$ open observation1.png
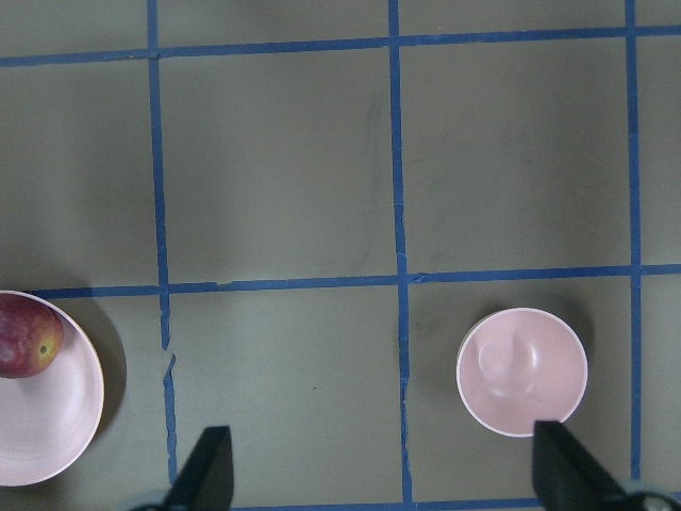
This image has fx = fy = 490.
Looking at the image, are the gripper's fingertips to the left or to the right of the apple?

Right.

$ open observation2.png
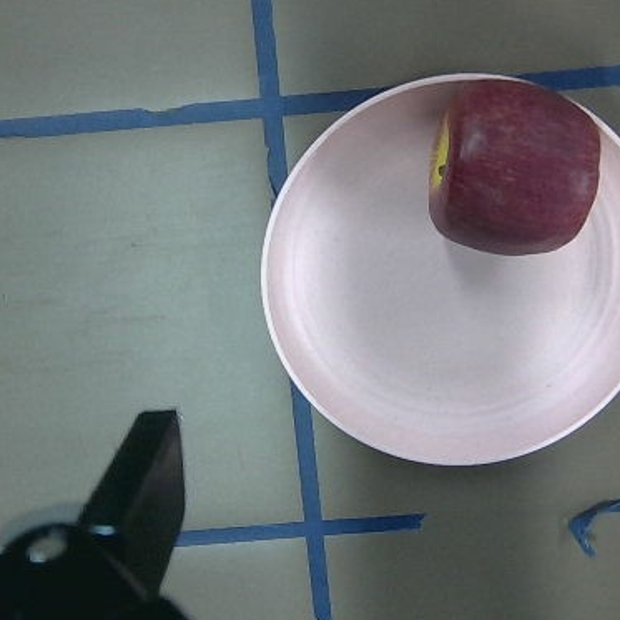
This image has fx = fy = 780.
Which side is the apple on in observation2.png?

Right.

